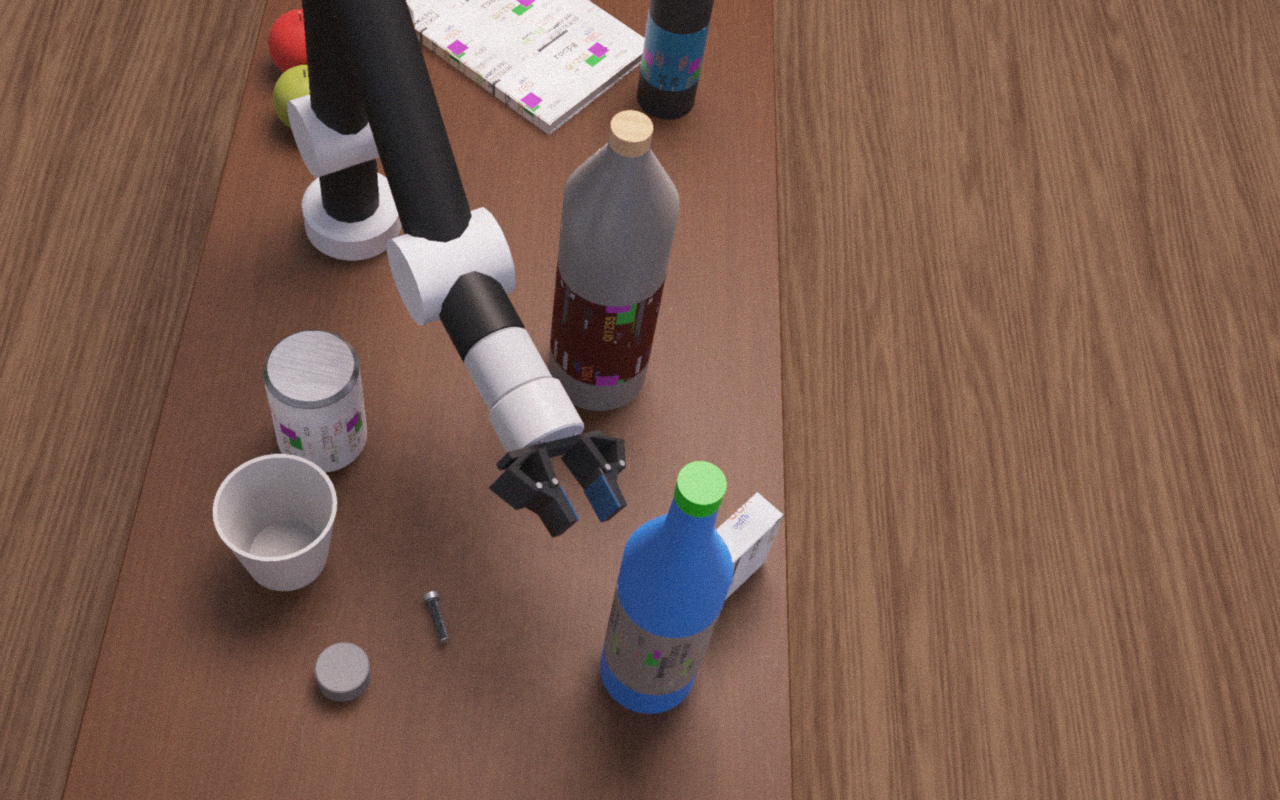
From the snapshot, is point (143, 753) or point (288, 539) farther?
point (288, 539)

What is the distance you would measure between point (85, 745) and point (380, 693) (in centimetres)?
21.5

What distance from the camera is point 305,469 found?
1.08 metres

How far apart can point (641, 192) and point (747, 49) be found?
0.54 meters

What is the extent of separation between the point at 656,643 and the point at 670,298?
42.4 cm

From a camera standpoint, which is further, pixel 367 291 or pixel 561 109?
pixel 561 109

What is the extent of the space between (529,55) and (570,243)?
43.9 cm

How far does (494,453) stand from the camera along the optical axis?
1192 millimetres

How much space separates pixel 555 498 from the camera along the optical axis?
3.122 ft

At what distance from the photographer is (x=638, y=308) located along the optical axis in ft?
3.63

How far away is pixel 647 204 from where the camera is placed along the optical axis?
1021 millimetres

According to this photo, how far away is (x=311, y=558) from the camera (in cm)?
106.0

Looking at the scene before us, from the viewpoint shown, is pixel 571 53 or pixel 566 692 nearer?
pixel 566 692

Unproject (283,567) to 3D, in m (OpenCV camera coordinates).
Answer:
(-0.267, 0.125, 1.048)

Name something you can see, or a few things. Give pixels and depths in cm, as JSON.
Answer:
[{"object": "cylinder", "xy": [342, 671], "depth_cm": 105.4}, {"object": "bottle", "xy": [668, 597], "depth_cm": 91.8}]

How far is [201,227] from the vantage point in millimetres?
2334

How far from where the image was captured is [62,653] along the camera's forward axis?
75.66 inches

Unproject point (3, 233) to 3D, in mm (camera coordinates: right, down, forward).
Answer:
(-1040, -272, 2285)
